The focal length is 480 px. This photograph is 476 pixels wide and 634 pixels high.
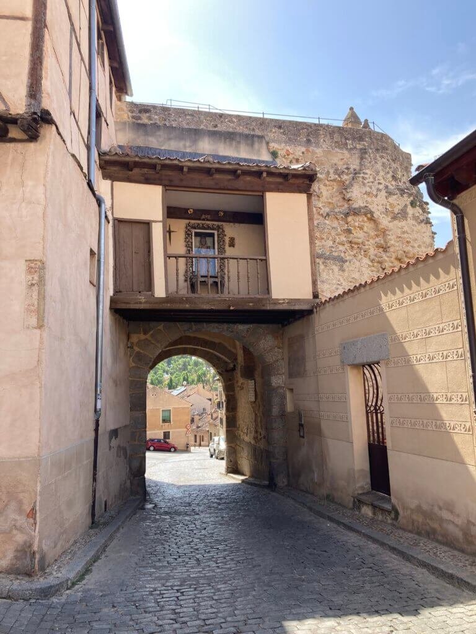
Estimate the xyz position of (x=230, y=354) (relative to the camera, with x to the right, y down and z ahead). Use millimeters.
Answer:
(-218, 1148, 14562)

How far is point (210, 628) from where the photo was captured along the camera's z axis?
3.63 m

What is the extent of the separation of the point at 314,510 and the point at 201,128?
10564 millimetres

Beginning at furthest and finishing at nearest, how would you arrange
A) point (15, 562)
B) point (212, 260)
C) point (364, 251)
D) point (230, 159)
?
point (364, 251)
point (230, 159)
point (212, 260)
point (15, 562)

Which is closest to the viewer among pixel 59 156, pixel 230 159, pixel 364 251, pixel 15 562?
pixel 15 562

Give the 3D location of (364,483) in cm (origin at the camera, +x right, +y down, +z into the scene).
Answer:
(186, 245, 701)

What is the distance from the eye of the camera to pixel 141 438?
966cm

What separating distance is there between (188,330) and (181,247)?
5.89ft

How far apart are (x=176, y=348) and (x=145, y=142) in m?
6.24

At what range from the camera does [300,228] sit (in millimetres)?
9094

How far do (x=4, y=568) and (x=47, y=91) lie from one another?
4633 mm

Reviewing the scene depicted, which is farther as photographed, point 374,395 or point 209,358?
point 209,358

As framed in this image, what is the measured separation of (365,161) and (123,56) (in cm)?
860

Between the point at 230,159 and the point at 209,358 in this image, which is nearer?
the point at 230,159

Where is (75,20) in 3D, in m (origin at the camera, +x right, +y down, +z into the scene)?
(-2.17, -3.98, 6.38)

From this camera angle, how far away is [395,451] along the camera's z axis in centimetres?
602

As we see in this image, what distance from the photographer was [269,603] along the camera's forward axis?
13.3 ft

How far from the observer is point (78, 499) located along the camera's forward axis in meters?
5.62

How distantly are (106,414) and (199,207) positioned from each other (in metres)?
4.91

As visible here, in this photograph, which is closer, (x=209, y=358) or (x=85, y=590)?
(x=85, y=590)

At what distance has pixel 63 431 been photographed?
16.7 feet

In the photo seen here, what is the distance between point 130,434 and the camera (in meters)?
9.56

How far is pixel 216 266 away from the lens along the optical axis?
9773mm
